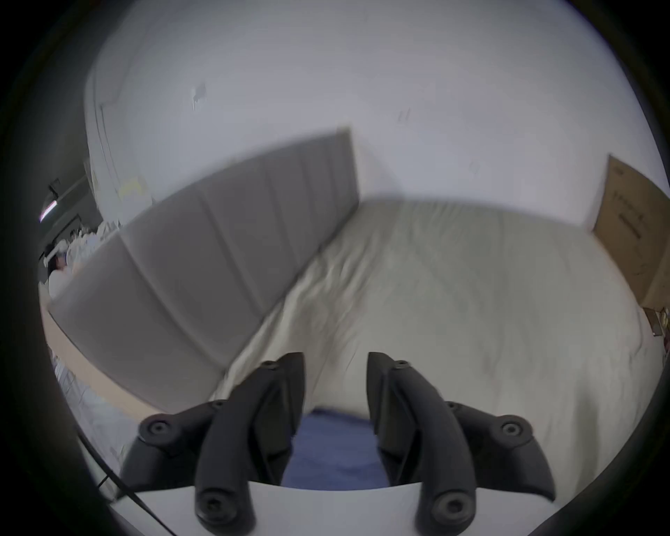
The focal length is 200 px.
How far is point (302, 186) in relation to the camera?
51.9 cm

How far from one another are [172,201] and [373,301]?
455 mm

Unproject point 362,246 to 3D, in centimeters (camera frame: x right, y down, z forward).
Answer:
(9.2, -7.5, 66.5)

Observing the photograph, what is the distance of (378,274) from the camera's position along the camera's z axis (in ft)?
1.748

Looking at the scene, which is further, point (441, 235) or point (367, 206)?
point (367, 206)

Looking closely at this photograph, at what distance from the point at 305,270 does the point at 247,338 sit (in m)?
0.265

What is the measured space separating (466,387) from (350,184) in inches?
32.40

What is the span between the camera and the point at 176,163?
1.386 metres

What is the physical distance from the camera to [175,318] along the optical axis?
0.252m

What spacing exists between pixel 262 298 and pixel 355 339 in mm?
232

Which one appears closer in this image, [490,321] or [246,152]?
[490,321]

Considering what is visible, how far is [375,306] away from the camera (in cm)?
44.5

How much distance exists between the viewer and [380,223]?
0.787m

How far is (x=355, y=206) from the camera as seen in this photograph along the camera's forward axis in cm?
88.4

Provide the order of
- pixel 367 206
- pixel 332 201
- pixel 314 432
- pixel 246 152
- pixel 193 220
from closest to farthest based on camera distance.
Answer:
pixel 314 432 < pixel 193 220 < pixel 332 201 < pixel 367 206 < pixel 246 152

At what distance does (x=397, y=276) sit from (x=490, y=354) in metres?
0.302

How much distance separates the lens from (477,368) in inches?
10.69

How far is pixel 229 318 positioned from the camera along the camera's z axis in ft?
1.179

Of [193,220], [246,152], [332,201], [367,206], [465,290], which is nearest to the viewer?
[193,220]

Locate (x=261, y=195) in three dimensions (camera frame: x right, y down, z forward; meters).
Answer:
(-0.163, -0.162, 0.398)

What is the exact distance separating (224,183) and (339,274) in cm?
37.7

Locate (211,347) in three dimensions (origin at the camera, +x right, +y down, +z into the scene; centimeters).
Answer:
(-24.4, 15.4, 32.0)

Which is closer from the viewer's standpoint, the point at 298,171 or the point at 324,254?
the point at 298,171
